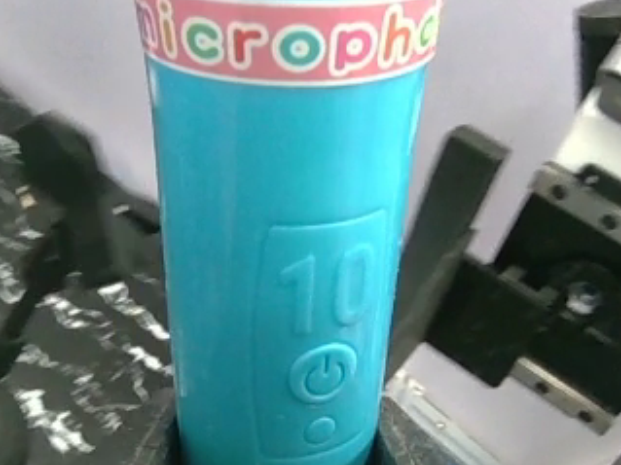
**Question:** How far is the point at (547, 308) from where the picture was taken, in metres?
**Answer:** about 0.29 metres

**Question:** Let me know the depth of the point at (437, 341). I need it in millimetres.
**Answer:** about 316 millimetres

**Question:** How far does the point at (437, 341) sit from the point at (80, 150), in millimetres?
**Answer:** about 170 millimetres

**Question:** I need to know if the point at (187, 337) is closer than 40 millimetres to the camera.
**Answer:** no

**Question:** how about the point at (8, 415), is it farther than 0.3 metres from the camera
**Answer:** yes

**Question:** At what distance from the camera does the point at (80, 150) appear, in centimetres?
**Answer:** about 33 centimetres

